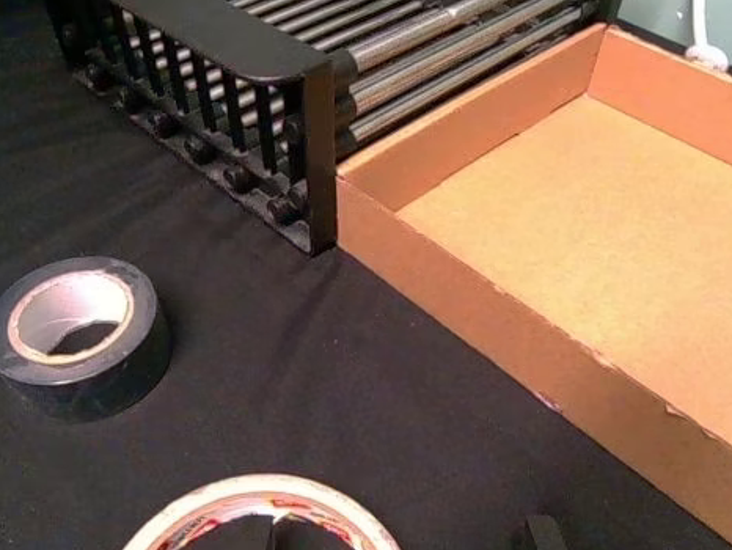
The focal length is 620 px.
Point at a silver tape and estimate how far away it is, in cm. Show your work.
Position in the image: (112, 384)
Edges: (4, 378), (160, 300)
Size in the image = √((160 − 4)² + (378 − 300)²) = 174 px
True size ≈ 5.6 cm
Distance = focal length × true size ÷ size in the image = 620 × 5.6 ÷ 174 = 20.0 cm
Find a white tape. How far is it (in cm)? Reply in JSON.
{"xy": [283, 495], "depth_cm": 19.7}
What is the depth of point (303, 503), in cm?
19.7
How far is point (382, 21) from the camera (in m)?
0.387
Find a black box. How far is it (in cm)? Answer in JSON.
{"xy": [203, 44], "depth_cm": 21.3}
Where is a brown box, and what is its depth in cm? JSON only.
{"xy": [563, 395], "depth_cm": 21.7}
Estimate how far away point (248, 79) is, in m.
0.200
